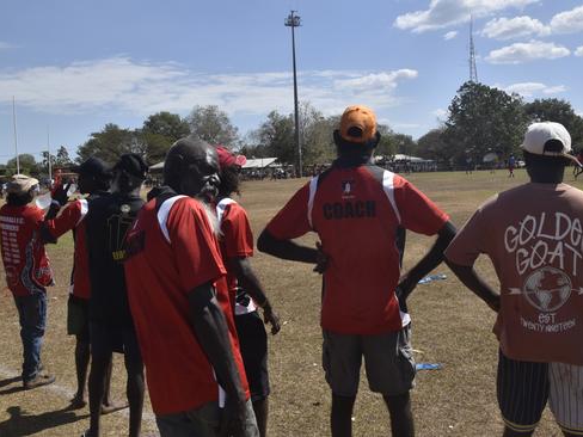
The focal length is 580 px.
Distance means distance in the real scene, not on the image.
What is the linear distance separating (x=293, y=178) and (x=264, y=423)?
2742 inches

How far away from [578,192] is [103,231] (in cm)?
297

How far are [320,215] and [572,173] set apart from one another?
3918cm

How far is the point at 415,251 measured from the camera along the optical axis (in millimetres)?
12138

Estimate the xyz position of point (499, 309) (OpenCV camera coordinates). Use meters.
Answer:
(1.09, 0.48, 3.05)

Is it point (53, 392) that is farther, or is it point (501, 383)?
point (53, 392)

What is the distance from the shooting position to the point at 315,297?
334 inches

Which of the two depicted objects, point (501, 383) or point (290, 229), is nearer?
point (501, 383)

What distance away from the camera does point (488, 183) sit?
35.5m

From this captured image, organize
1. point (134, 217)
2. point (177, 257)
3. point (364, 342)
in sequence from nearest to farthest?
point (177, 257), point (364, 342), point (134, 217)

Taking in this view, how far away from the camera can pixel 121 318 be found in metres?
4.08

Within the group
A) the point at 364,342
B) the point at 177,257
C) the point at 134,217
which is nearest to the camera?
the point at 177,257

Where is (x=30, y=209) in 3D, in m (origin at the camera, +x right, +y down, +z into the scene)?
(-2.53, -0.09, 5.63)

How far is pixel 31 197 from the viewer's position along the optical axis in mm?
5616

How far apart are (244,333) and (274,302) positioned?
4790mm

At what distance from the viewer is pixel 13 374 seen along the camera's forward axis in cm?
601

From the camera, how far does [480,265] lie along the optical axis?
9.89 meters

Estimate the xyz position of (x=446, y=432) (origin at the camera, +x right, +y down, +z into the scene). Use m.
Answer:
(1.12, 1.55, 4.22)

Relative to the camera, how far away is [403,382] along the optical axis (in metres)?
3.26

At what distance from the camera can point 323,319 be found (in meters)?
3.42

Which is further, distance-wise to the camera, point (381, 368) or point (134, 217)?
point (134, 217)

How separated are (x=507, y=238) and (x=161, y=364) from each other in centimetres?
172

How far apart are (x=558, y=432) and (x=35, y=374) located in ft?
15.1
